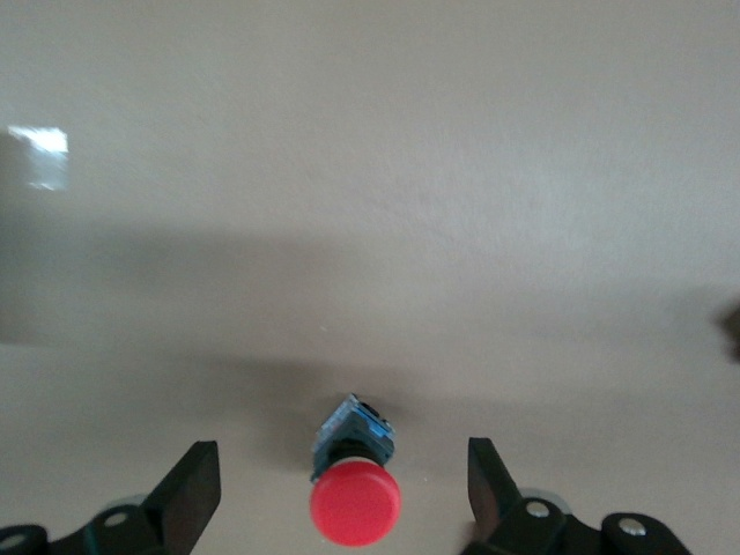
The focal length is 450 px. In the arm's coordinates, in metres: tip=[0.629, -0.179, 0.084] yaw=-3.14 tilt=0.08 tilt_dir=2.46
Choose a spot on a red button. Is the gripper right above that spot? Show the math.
Red button: at (355, 501)
Spot straight below the gripper: (345, 368)
Error right in the image ≈ 0.004 m
Error up in the image ≈ -0.039 m
Image right, in the arm's axes = (cos(yaw), sin(yaw)) = (cos(-3.14), sin(-3.14)) = (-1.000, -0.002)
Image up, in the arm's axes = (-sin(yaw), cos(yaw)) = (0.002, -1.000)
Move = error right * image right + error up * image up = 0.004 * (-1.000, -0.002) + (-0.039) * (0.002, -1.000) = (-0.004, 0.039) m
Goal = tip + move = (0.629, -0.179) + (-0.004, 0.039) = (0.625, -0.140) m
Length of the move = sqrt((-0.004)^2 + 0.039^2) = 0.039 m
Lined up (within 0.02 m)? 0.039 >= 0.02, so no
